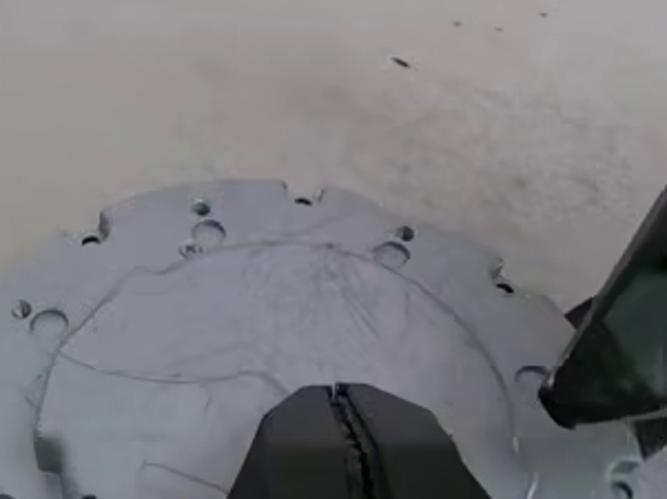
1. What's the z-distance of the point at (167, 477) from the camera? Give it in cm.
Approx. 9.9 centimeters
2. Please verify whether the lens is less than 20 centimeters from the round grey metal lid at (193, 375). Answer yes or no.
Yes
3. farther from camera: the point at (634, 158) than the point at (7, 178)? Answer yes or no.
Yes
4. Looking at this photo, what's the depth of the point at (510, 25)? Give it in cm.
Approx. 29.5 centimeters
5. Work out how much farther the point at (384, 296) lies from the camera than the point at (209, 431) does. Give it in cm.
Approx. 2.1 centimeters
